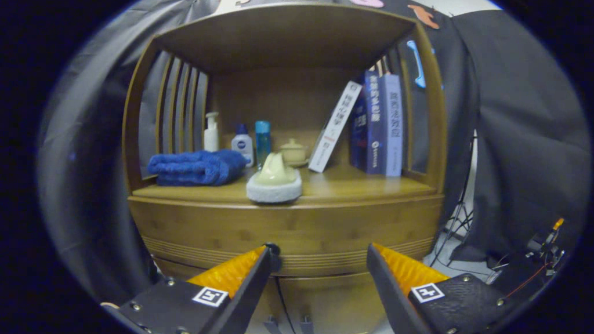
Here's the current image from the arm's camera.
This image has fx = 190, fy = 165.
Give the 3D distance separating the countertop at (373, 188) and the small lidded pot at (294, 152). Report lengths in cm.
25.8 centimetres
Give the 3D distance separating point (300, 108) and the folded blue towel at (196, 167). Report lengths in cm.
38.7 centimetres
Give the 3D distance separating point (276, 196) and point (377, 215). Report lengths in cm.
13.8 centimetres
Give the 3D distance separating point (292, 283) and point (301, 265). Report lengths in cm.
5.2 centimetres
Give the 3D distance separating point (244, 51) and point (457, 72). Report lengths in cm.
92.1 centimetres
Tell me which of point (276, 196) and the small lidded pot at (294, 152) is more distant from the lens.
The small lidded pot at (294, 152)
